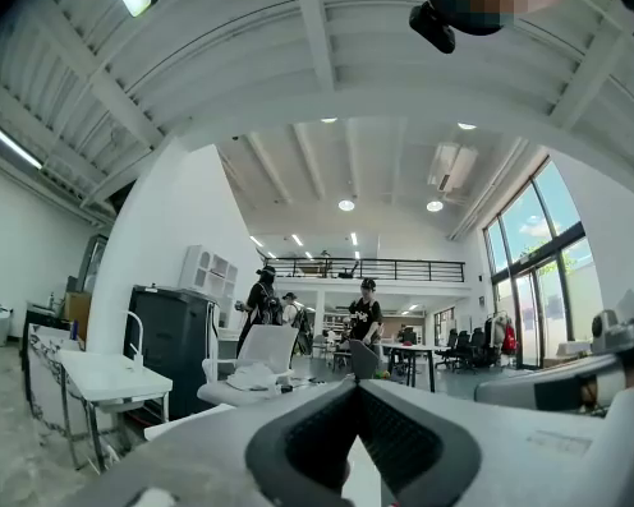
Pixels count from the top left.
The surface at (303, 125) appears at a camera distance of 5.0m.
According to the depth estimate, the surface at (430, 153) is 4.6m from the camera.
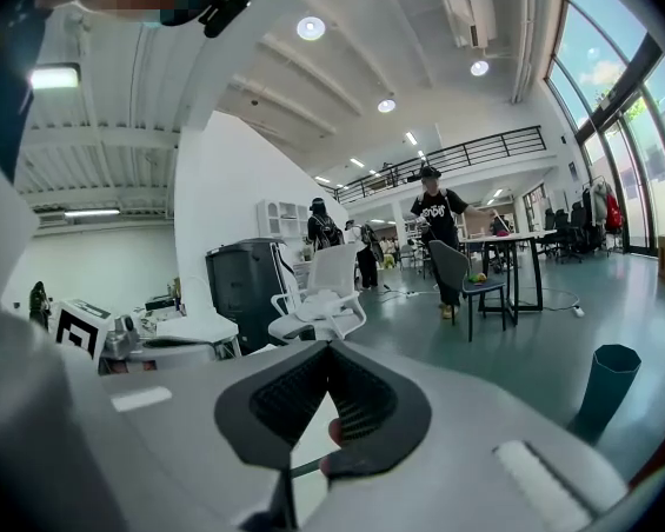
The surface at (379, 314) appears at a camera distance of 2.1m.
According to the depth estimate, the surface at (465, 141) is 3.8m from the camera.
